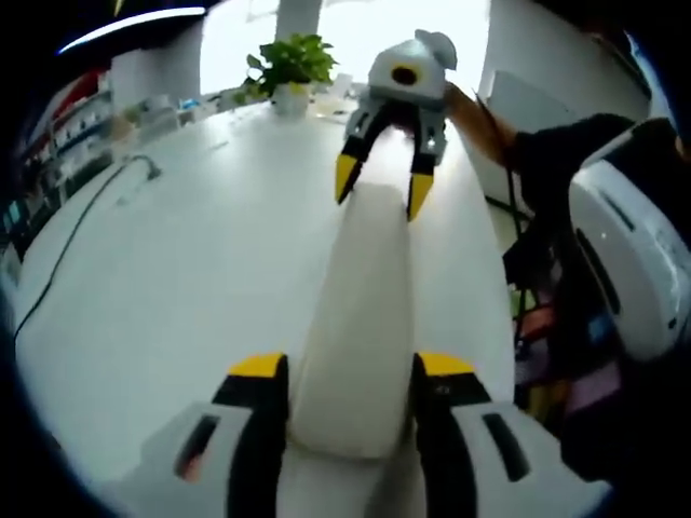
From where this photo was taken, how far away is pixel (193, 162) (centimetres)? Leave out the unit.
35.9
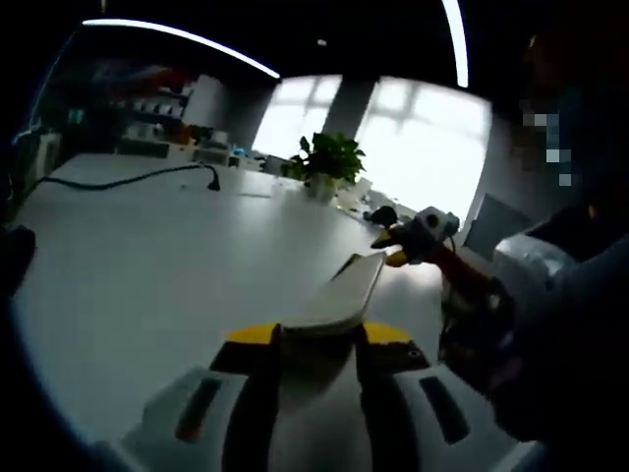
From where this photo was taken, how far away is pixel (242, 257) (centimetres)? Leave out the unit.
25.5
